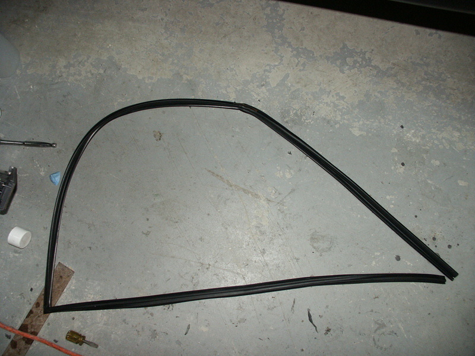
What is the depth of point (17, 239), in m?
0.992
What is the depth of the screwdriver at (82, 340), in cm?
95.4
